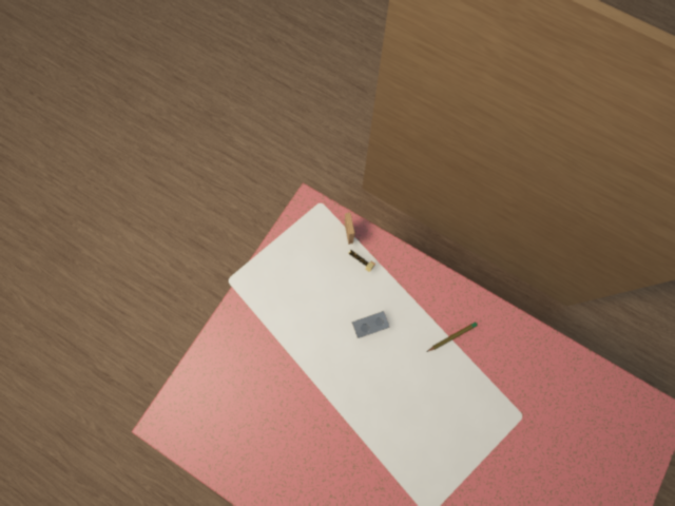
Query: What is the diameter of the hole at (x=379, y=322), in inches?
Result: 0.6
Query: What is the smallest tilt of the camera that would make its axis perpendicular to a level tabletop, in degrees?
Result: 14
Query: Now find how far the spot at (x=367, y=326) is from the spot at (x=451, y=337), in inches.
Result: 6.2
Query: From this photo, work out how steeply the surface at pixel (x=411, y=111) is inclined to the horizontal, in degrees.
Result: 90
